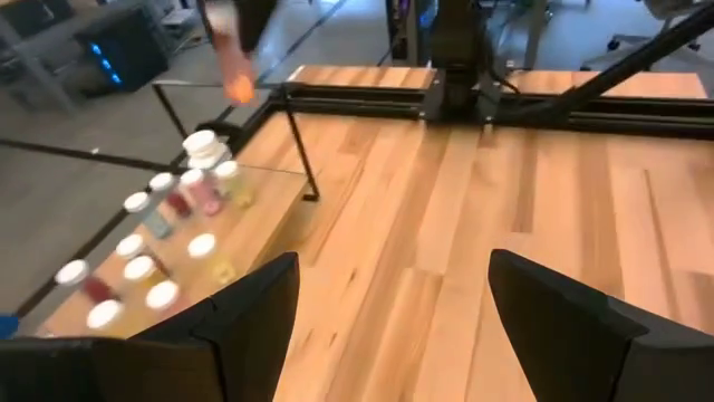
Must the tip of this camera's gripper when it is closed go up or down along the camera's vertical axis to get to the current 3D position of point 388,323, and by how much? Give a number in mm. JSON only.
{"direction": "down", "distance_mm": 106}

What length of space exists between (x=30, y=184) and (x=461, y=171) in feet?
9.112

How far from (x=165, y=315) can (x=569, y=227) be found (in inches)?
17.48

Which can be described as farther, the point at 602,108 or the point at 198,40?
the point at 198,40

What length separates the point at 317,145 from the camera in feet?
2.057

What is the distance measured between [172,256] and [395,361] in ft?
0.948

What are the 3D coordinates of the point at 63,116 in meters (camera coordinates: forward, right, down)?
(2.832, -2.358, -0.696)

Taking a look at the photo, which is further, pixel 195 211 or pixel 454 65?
pixel 454 65

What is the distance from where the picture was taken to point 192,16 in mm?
3754

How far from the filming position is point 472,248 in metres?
0.430

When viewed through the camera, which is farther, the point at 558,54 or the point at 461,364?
the point at 558,54

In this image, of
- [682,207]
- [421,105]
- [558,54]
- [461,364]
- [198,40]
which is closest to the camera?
[461,364]

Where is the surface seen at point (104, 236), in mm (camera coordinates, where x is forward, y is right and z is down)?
(1786, -1279, 157)

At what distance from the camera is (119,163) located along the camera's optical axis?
2236 mm

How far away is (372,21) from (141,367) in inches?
135.72

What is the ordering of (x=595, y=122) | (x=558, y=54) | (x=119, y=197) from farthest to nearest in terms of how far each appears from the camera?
(x=558, y=54) > (x=119, y=197) > (x=595, y=122)

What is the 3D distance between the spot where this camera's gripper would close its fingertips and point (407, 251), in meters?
0.338

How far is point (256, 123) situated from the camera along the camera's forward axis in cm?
68.6

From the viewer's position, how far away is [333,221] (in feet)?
1.627

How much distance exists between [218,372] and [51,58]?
143.43 inches

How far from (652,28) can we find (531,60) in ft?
3.773

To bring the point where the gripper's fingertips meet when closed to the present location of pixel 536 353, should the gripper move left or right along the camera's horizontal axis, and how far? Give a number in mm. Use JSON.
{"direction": "right", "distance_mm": 30}

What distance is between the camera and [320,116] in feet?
2.264

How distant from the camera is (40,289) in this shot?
5.241ft

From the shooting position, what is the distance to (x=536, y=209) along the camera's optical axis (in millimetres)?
456

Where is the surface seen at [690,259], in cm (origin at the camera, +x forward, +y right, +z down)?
(37.7, 34.7, 5.8)

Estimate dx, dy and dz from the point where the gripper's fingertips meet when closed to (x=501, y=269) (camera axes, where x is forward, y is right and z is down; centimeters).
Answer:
(-1.1, 2.8, -0.1)
